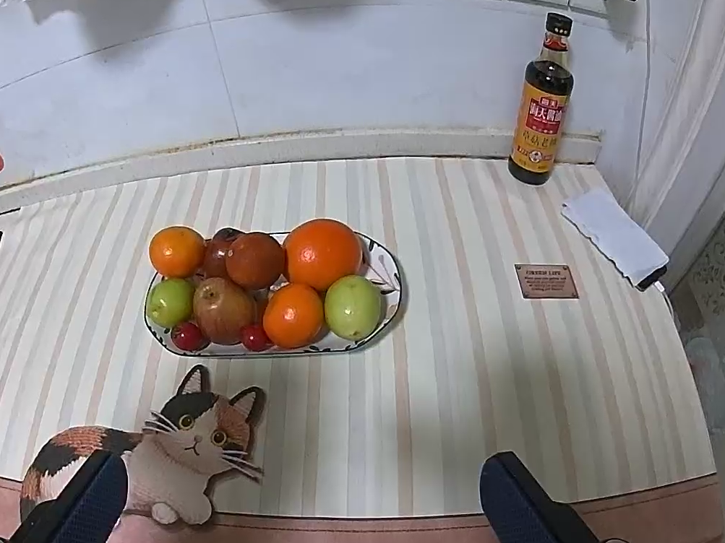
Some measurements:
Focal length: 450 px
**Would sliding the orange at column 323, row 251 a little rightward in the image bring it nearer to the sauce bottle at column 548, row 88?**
Yes.

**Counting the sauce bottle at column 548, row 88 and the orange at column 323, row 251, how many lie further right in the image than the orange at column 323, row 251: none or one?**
One.

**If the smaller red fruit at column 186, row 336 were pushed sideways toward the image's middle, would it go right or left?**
Right.

